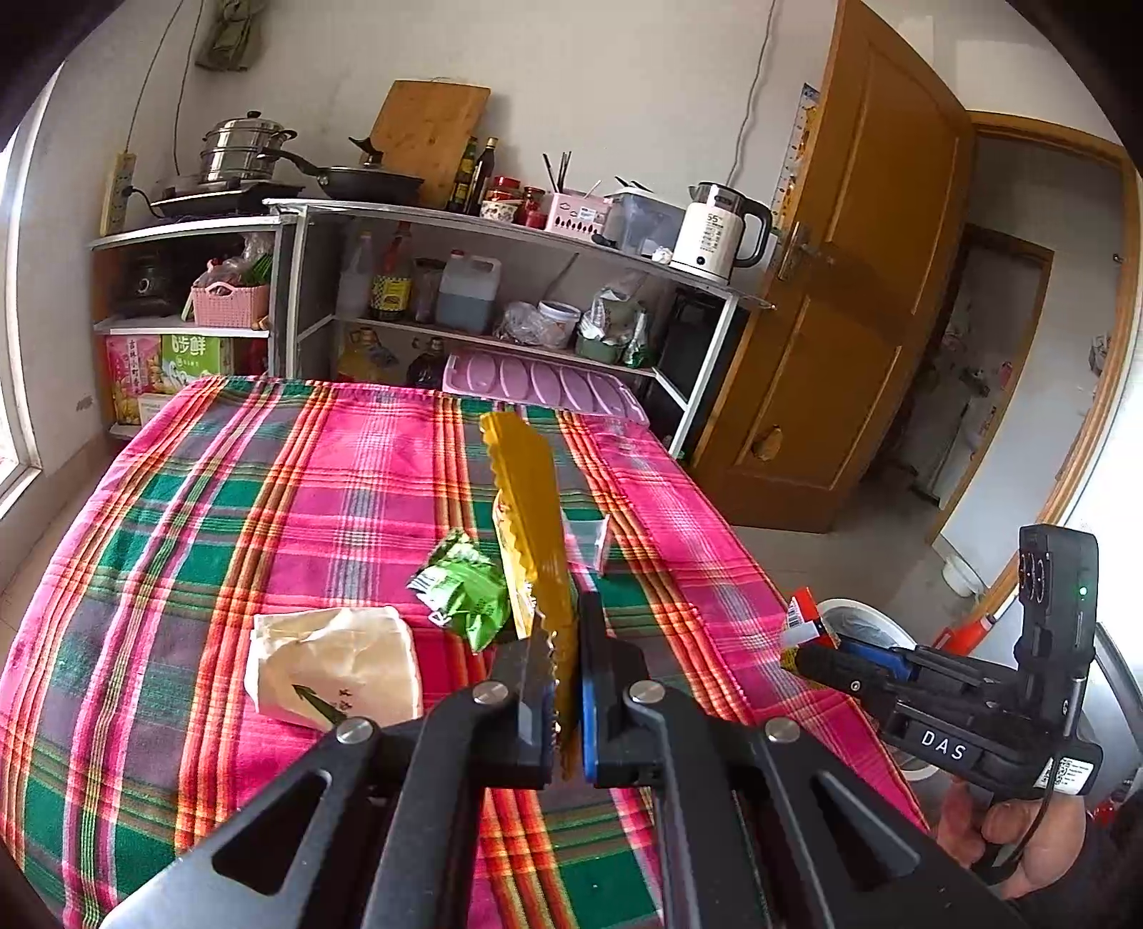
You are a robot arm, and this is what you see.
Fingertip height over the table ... 109 mm
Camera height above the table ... 206 mm
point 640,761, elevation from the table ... 138 mm
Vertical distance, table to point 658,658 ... 0 mm
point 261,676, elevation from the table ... 33 mm
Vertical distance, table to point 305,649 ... 33 mm
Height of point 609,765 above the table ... 136 mm
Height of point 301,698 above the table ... 19 mm
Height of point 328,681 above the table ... 25 mm
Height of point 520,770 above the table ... 132 mm
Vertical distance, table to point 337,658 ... 30 mm
